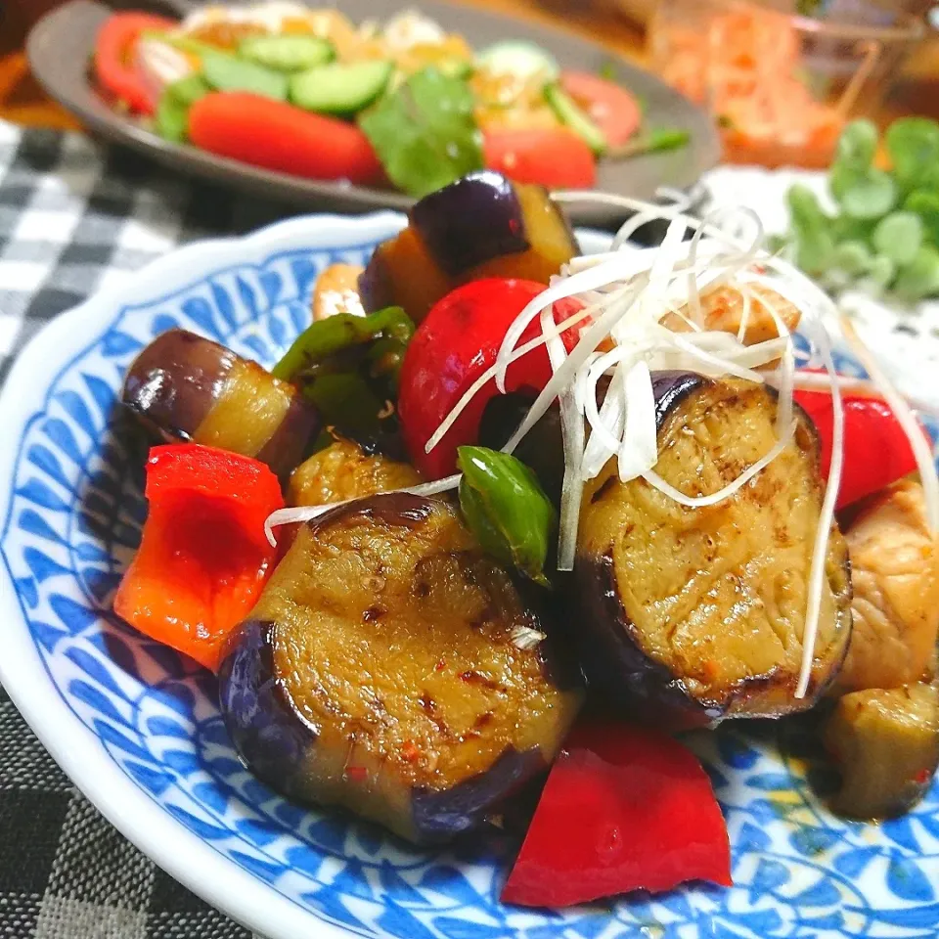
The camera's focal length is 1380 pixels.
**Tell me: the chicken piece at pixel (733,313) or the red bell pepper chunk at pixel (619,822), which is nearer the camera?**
Closer: the red bell pepper chunk

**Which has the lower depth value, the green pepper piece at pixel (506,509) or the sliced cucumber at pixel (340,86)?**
The nearer one is the green pepper piece.

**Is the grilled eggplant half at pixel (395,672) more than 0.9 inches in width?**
Yes.

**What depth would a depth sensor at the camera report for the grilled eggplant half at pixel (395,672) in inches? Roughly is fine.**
Approximately 8 inches.

